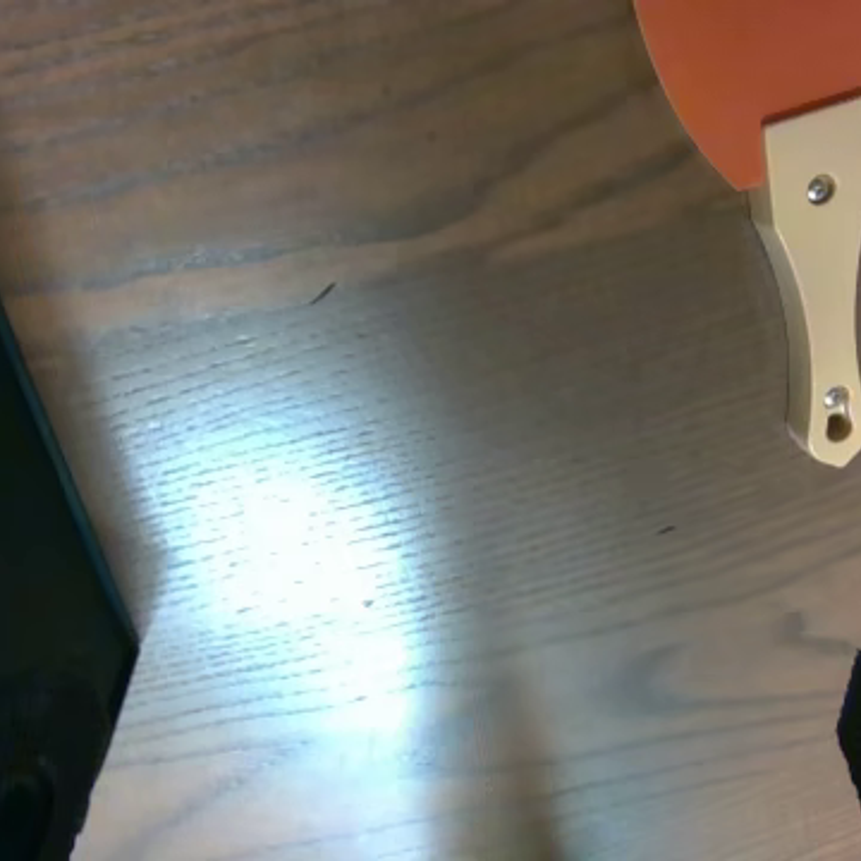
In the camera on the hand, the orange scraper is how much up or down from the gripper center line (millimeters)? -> Up by 72 mm.
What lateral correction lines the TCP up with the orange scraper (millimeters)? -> Right by 95 mm.
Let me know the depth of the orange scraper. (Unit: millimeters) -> 230 mm.
